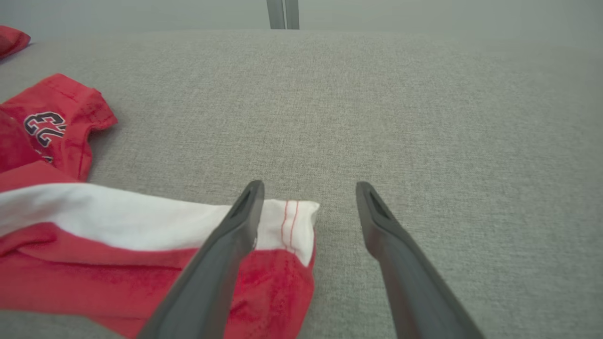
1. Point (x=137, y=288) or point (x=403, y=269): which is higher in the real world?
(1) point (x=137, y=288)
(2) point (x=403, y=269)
2
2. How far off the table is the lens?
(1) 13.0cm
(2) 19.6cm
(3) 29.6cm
1
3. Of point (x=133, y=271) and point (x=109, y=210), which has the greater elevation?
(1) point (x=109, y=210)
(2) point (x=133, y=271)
1
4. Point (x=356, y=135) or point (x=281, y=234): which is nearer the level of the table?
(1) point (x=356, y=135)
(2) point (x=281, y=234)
1
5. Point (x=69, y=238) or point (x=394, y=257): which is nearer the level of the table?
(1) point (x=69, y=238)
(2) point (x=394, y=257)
1
